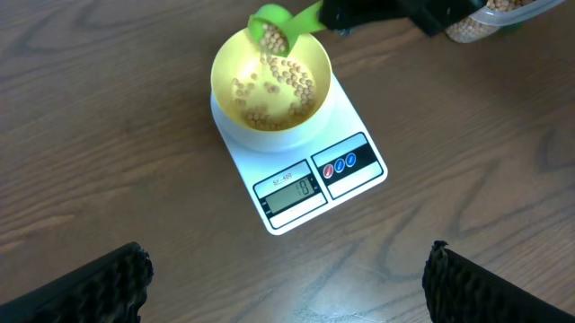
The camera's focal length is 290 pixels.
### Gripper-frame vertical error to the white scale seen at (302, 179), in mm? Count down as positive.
90

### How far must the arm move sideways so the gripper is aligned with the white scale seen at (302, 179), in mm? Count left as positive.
-14

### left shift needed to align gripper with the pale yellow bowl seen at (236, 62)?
yes

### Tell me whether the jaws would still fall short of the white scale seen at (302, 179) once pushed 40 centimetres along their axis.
no

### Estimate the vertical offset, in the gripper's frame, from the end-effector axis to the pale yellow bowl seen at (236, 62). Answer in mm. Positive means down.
-30

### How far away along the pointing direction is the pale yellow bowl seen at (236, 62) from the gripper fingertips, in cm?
25.9

